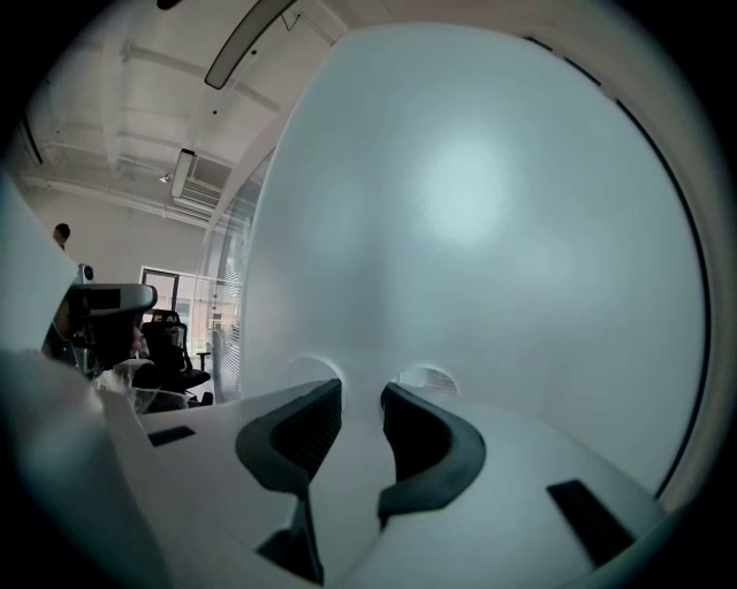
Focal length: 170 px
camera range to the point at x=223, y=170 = 230.5 cm
